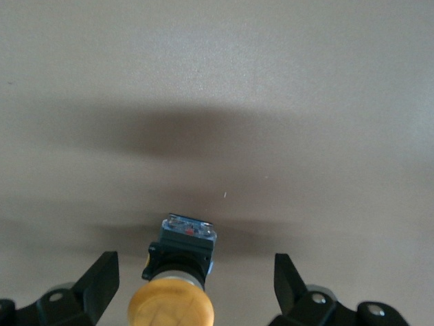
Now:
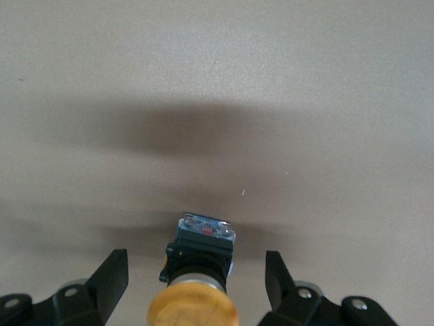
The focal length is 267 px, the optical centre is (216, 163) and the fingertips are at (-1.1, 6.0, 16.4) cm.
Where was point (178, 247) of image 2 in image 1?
[161, 247]
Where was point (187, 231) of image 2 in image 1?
[170, 231]
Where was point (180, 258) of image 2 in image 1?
[162, 257]
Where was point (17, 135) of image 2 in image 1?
[5, 137]
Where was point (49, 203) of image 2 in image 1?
[35, 203]
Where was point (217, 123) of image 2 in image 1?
[201, 127]
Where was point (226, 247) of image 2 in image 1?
[206, 246]
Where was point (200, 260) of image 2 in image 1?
[181, 258]
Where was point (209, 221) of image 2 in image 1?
[192, 221]
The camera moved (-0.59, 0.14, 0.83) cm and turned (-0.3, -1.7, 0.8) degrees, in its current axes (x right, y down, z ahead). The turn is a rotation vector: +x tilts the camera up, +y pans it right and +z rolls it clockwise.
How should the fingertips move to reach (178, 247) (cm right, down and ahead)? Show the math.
Same point in image 1: (161, 247)
Lens distortion: small
Without the rotation = (161, 247) rotated by (0.3, 1.7, -0.8) degrees = (170, 246)
Shift in x = 170 - 178 = -8 px, too small to triangulate
Depth by eye: about 14.5 cm
Right of the camera = (x - centre x) * depth / focal length = (178 - 216) * 14.5 / 267 = -2.1 cm
Down from the camera = (y - centre y) * depth / focal length = (247 - 163) * 14.5 / 267 = 4.6 cm
From the fingertips = (right, down, depth) - fingertips = (-2.1, 4.6, 14.5) - (-1.1, 6.0, 16.4) = (-1.0, -1.4, -1.9) cm
Between the fingers? maybe
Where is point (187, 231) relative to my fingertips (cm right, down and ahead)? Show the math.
Same point in image 1: (170, 231)
Lens distortion: small
Without the rotation = (170, 231) rotated by (0.3, 1.7, -0.8) degrees = (179, 230)
Shift in x = 179 - 187 = -8 px, too small to triangulate
Depth by eye: about 15.4 cm
Right of the camera = (x - centre x) * depth / focal length = (187 - 216) * 15.4 / 267 = -1.7 cm
Down from the camera = (y - centre y) * depth / focal length = (231 - 163) * 15.4 / 267 = 3.9 cm
From the fingertips = (right, down, depth) - fingertips = (-1.7, 3.9, 15.4) - (-1.1, 6.0, 16.4) = (-0.6, -2.1, -1.0) cm
Between the fingers? no
